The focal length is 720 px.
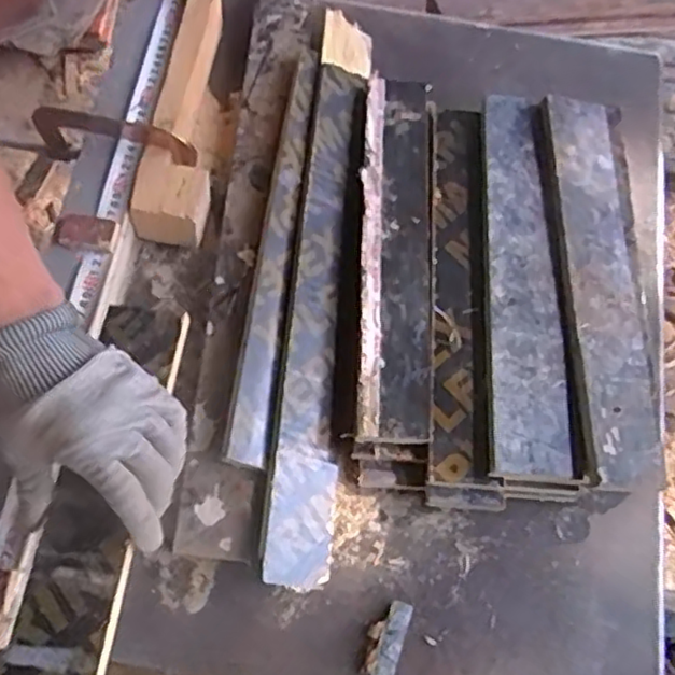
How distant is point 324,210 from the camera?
2.259 feet

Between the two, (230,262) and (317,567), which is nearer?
(317,567)

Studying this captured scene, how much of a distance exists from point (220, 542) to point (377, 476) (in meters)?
0.14

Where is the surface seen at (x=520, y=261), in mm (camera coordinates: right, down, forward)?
(160, -66, 656)

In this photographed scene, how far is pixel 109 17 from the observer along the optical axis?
62.71 inches

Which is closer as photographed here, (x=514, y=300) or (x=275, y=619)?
(x=275, y=619)

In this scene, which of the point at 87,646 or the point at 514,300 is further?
the point at 514,300

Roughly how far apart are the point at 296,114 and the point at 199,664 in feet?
1.66

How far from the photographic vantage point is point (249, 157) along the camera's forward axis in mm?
712

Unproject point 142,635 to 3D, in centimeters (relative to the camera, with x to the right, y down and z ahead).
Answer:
(-15.5, 23.8, 55.5)

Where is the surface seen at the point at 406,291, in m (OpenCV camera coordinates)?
(0.060, -0.041, 0.656)

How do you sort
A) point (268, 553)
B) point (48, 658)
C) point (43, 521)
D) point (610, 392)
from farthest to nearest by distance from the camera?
point (610, 392) > point (268, 553) > point (43, 521) > point (48, 658)

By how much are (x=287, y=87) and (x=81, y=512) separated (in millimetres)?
471

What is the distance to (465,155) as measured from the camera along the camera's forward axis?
0.71 meters

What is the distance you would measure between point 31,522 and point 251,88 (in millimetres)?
482

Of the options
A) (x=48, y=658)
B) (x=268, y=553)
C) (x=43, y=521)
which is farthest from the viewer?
(x=268, y=553)

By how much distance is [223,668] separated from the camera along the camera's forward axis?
0.56 m

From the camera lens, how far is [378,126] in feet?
2.37

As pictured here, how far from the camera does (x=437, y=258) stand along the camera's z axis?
2.198 feet

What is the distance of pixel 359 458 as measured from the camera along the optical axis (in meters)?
0.61

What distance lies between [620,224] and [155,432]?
1.514 ft

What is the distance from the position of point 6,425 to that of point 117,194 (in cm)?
26.6

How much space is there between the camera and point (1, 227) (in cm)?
42.8
